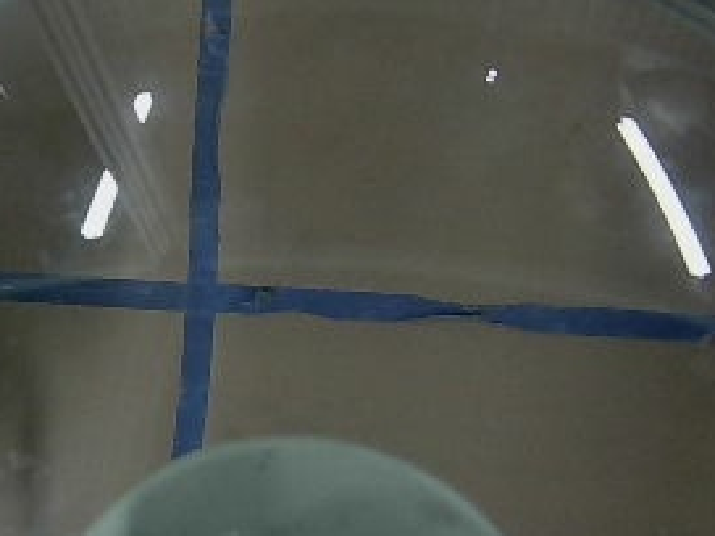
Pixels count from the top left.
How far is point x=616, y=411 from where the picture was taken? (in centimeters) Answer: Point x=616, y=411 sits about 43.3 cm away.
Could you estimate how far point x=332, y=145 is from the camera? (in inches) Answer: That's 15.3 in.
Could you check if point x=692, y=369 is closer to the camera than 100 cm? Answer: yep
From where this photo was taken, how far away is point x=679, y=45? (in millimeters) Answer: Point x=679, y=45 sits about 211 mm away.
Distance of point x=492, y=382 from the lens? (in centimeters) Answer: That's 42.7 cm.
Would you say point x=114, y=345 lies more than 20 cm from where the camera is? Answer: yep
